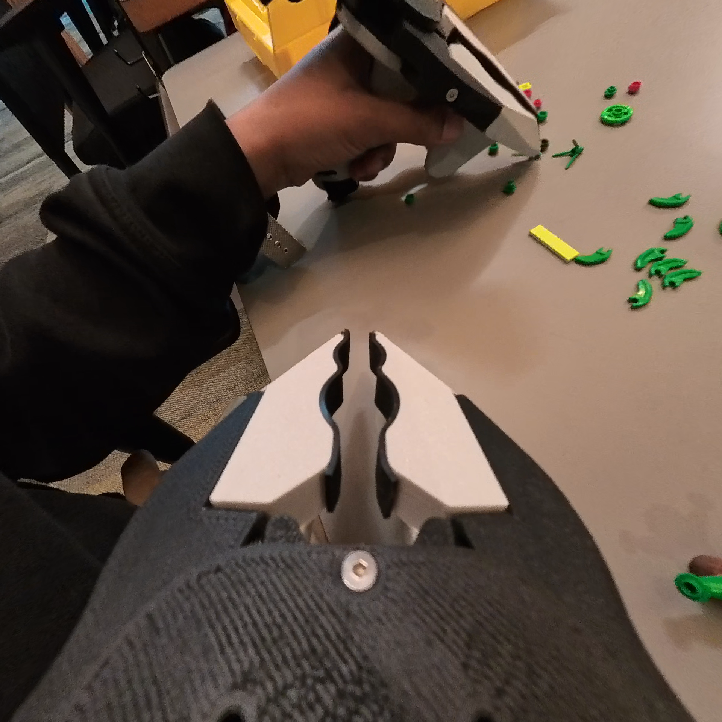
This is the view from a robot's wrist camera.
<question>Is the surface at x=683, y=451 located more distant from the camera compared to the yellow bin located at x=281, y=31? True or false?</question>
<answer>False.</answer>
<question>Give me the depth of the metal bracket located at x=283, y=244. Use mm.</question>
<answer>220 mm.</answer>
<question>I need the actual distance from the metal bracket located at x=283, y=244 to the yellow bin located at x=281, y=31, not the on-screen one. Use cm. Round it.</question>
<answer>21 cm.</answer>
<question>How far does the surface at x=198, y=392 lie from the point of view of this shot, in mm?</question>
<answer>1027 mm.</answer>
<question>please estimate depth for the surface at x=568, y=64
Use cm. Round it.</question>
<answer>26 cm.</answer>
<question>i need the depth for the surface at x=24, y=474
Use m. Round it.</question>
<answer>0.20 m.</answer>
